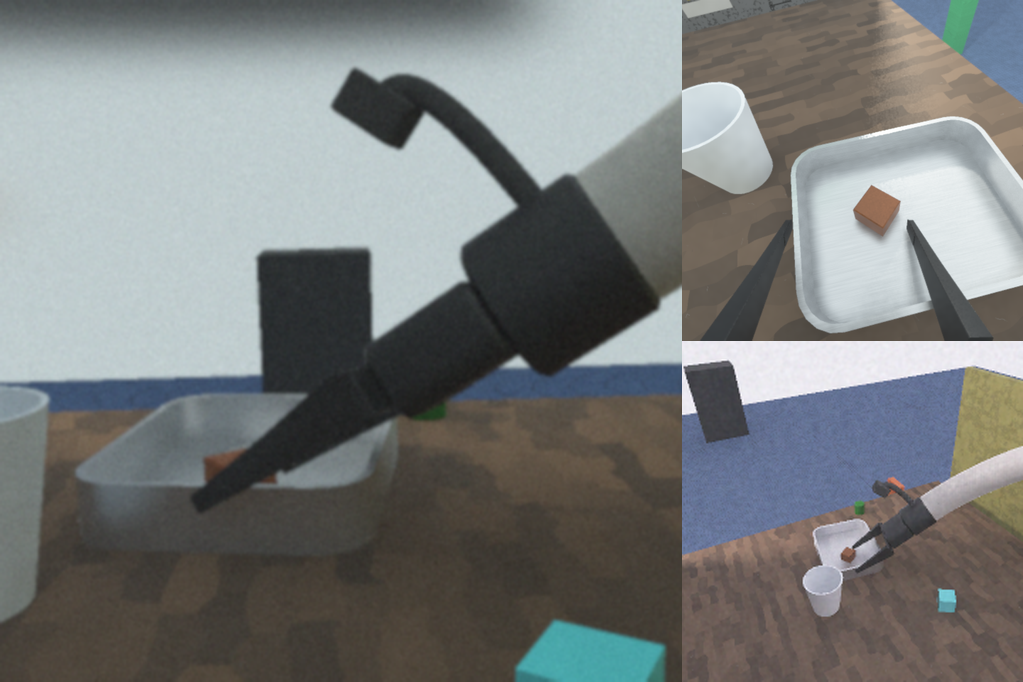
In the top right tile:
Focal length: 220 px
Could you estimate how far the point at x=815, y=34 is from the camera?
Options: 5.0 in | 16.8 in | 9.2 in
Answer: 16.8 in
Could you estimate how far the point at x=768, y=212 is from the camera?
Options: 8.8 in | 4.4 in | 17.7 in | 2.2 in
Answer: 8.8 in
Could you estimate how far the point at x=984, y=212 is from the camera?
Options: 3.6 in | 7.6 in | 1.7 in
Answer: 7.6 in
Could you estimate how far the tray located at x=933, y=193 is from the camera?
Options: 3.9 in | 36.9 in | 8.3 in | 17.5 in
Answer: 8.3 in
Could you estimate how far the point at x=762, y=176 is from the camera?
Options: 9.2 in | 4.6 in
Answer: 9.2 in
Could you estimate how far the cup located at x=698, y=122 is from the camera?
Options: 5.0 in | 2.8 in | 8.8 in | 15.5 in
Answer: 8.8 in
